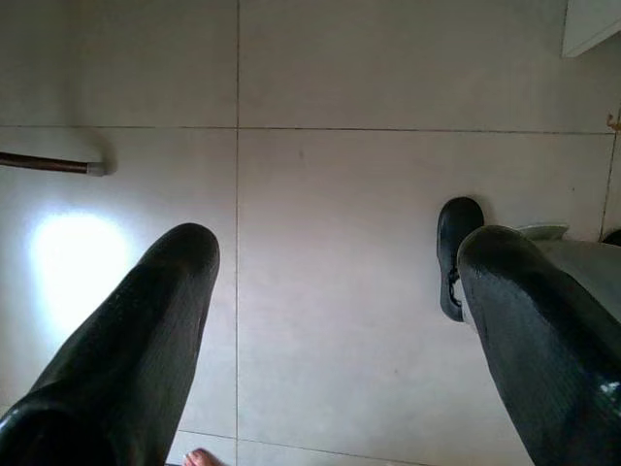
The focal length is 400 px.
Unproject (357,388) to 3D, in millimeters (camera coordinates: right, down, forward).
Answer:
(76, 272, 682)

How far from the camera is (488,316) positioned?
0.087m

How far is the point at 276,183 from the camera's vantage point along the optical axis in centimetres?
64.4

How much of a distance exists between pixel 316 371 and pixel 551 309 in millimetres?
664

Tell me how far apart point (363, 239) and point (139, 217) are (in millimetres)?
394

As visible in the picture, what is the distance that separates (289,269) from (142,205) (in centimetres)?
28.4

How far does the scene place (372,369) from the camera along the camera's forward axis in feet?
2.203

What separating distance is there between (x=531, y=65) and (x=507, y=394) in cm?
62.1

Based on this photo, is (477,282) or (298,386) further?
(298,386)

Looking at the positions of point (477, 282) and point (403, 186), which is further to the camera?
point (403, 186)

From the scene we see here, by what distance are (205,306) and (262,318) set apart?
607 millimetres

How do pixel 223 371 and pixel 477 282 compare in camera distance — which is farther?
pixel 223 371

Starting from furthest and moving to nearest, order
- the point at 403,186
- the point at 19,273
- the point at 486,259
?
the point at 19,273, the point at 403,186, the point at 486,259

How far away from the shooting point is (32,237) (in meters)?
0.741

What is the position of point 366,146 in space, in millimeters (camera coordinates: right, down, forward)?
(81, -131, 613)

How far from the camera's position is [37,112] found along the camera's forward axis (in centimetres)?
72.1

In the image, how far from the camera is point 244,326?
69.4cm

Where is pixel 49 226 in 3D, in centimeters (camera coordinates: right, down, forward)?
(-49.1, -0.8, 73.2)

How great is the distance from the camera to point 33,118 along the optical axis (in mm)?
722

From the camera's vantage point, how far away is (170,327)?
68 millimetres

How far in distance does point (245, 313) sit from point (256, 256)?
104 millimetres

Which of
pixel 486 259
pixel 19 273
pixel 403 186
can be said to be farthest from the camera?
pixel 19 273

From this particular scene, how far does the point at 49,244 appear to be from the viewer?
73.7cm
